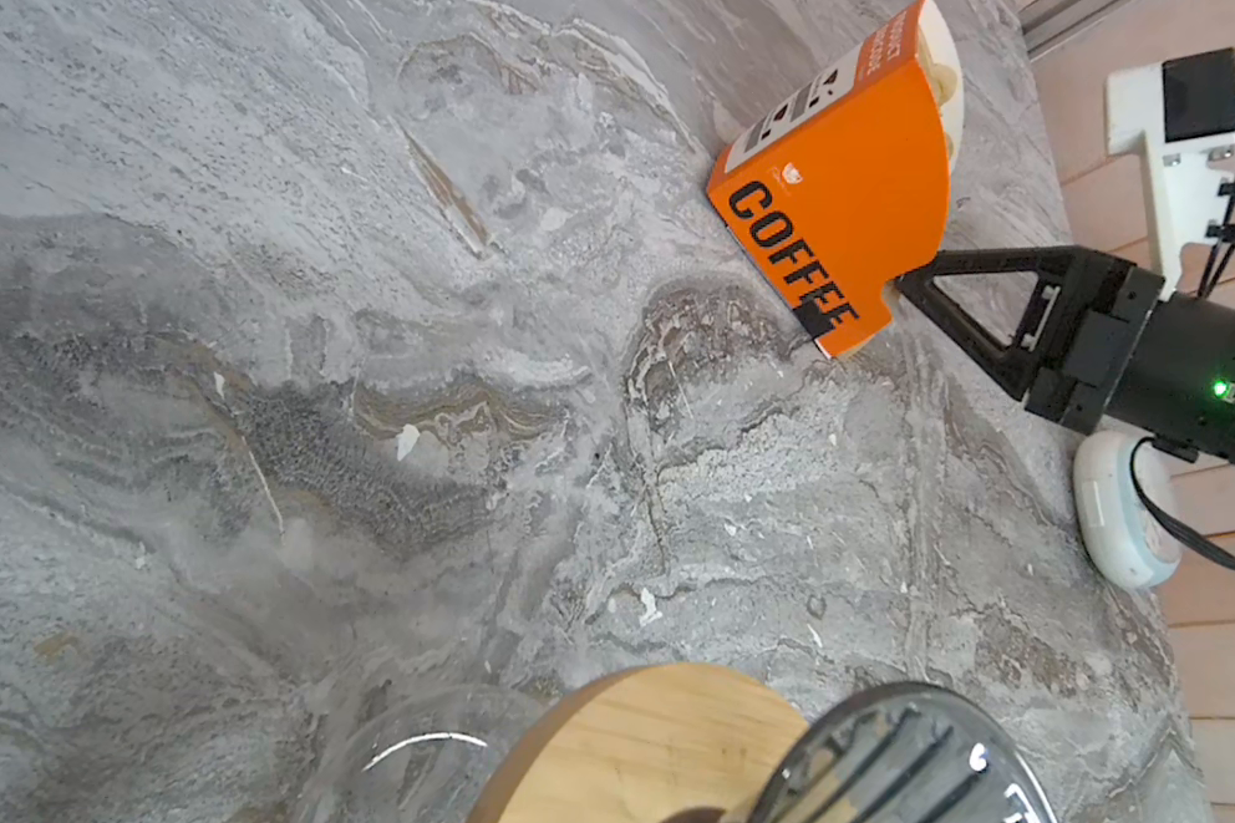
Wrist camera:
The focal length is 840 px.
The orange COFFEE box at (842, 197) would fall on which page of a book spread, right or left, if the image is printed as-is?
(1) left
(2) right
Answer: 2
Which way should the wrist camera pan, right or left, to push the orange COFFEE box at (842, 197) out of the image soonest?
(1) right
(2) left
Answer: 2
